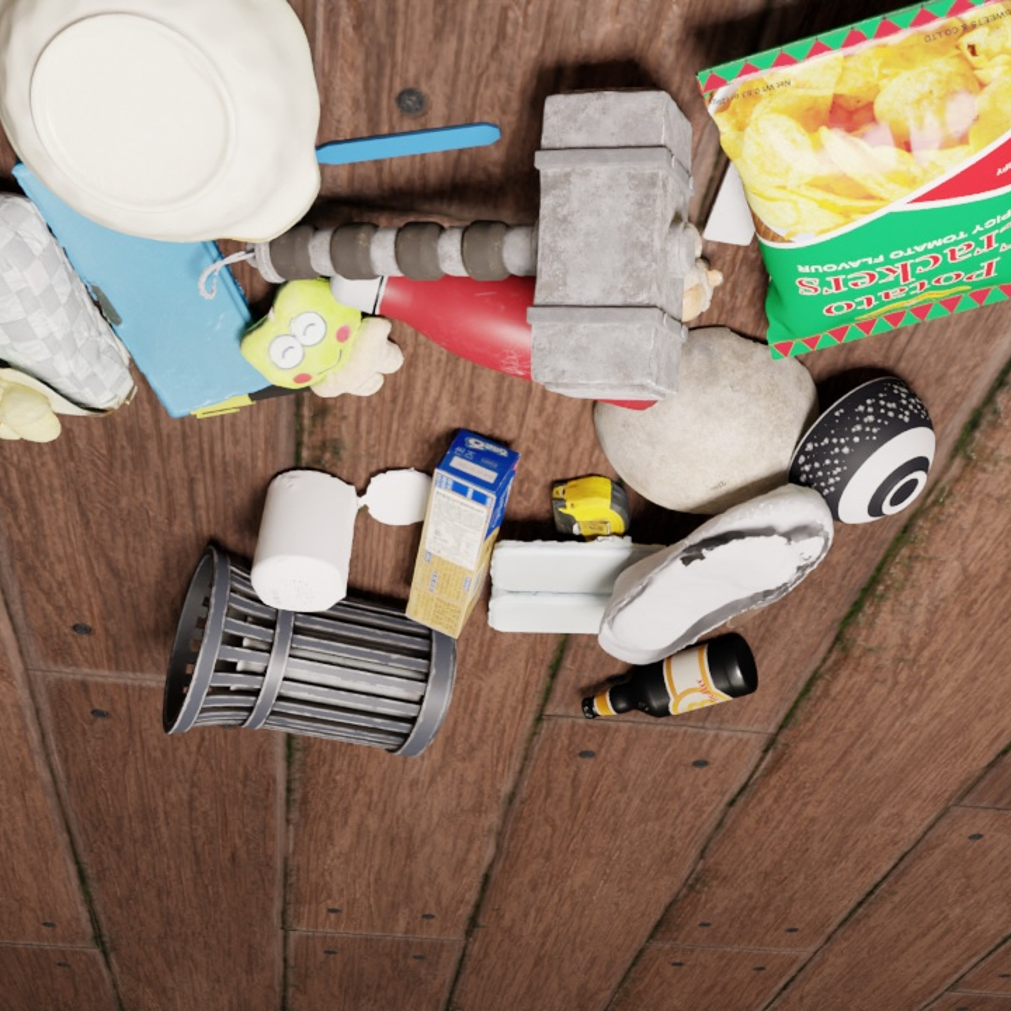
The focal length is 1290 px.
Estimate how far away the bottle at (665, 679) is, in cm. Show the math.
Opposite edges: (584, 714), (754, 657)
Real size ≈ 18.1 cm
Apparent size = √((754 - 584)² + (714 - 657)²) = 179 px
Depth = focal length · real size / apparent size = 1290 · 18.1 / 179 = 130.4 cm
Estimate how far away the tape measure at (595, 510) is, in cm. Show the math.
Opposite edges: (551, 506), (629, 506)
Real size ≈ 6.6 cm
Apparent size = 629 - 551 = 78 px
Depth = focal length · real size / apparent size = 1290 · 6.6 / 78 = 109.2 cm
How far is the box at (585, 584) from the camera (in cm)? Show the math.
Opposite edges: (496, 545), (662, 549)
Real size ≈ 14.9 cm
Apparent size = √((662 - 496)² + (549 - 545)²) = 166 px
Depth = focal length · real size / apparent size = 1290 · 14.9 / 166 = 115.8 cm
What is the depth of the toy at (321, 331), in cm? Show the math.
Opposite edges: (278, 288), (399, 369)
Real size ≈ 10.5 cm
Apparent size = √((399 - 278)² + (369 - 288)²) = 146 px
Depth = focal length · real size / apparent size = 1290 · 10.5 / 146 = 92.8 cm
